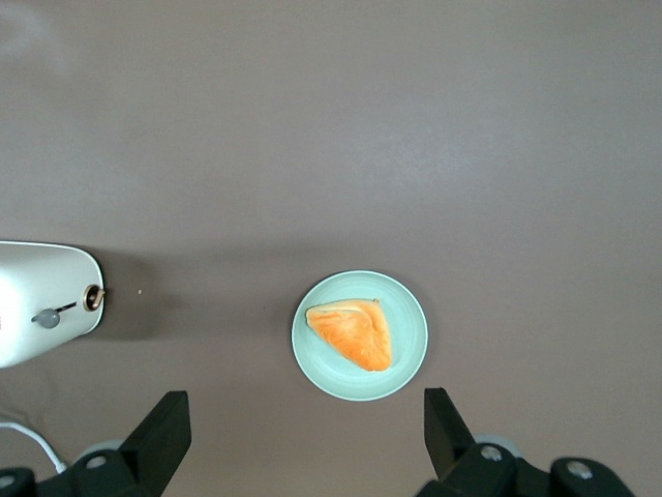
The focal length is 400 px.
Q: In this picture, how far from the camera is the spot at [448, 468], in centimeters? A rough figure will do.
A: 11 cm
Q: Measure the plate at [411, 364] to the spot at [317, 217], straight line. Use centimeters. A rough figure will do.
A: 26 cm
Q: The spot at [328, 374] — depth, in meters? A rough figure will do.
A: 0.60 m
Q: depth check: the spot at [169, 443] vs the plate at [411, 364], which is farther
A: the plate at [411, 364]
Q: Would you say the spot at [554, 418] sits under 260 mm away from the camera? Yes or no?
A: no
